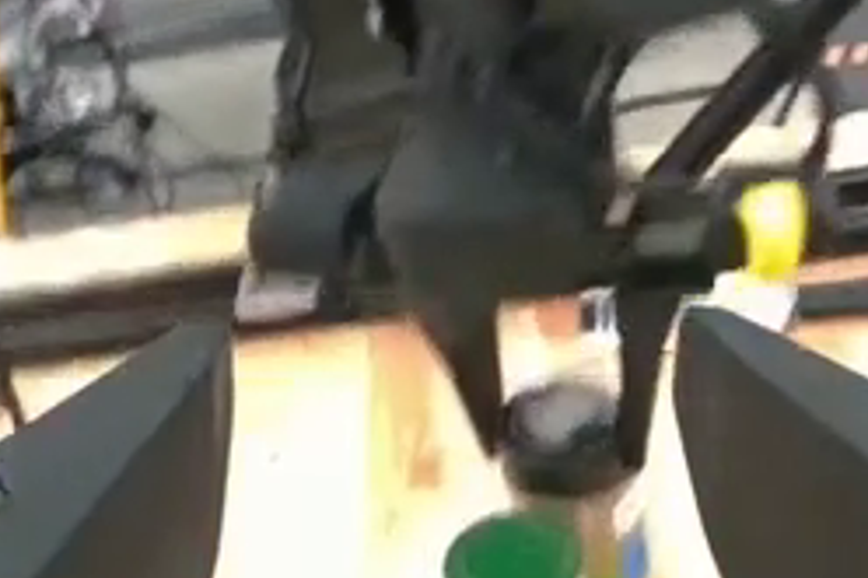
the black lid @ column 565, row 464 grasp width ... 0.037 m
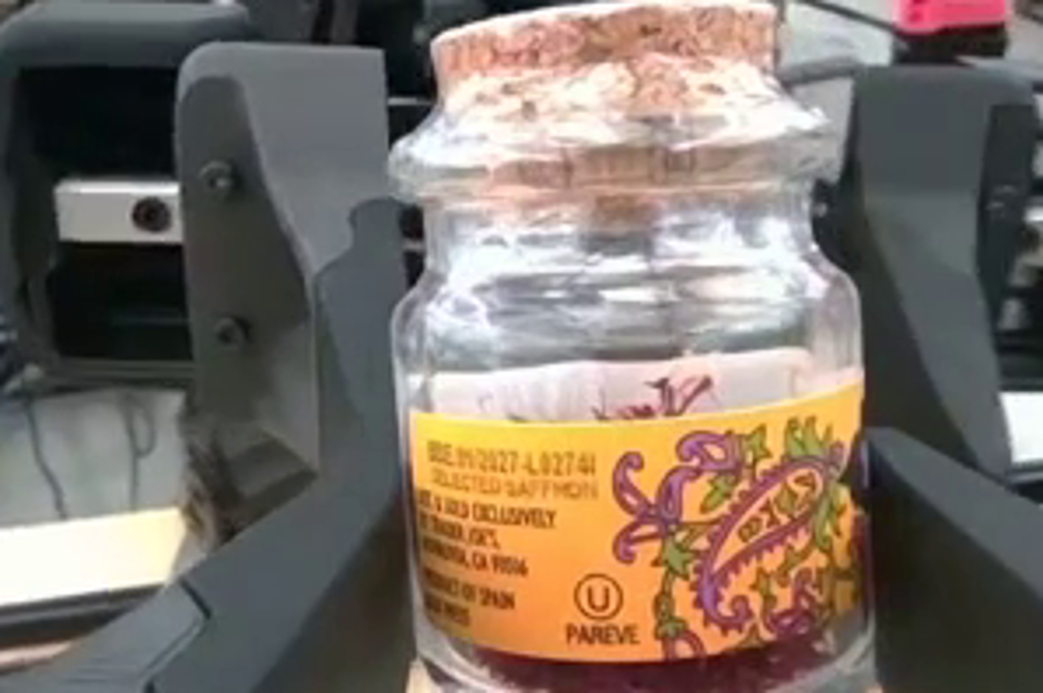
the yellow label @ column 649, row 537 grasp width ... 0.018 m
